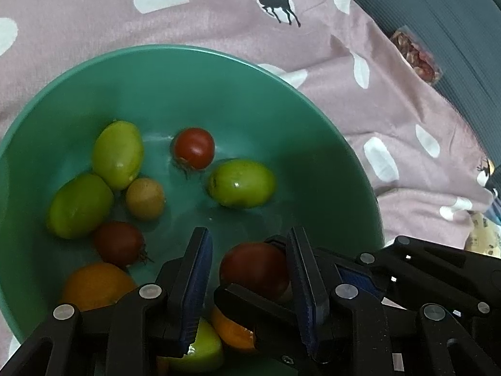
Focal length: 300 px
<question>With respect to the picture, does the small red packet head down or up to reach the dark red tomato at (192,145)?</question>
<answer>down</answer>
<question>Horizontal direction for moving the green bowl at (165,89) to the small red packet? (left/right)</question>
<answer>right</answer>
<question>Which direction, right or left, would a robot push the dark red tomato at (192,145) to get it to the small red packet?</question>
<answer>right</answer>
<question>With an aperture of 0.65 inches, is the gripper wide enough for the dark red tomato at (192,145)? Reply YES or NO.</question>
<answer>NO</answer>
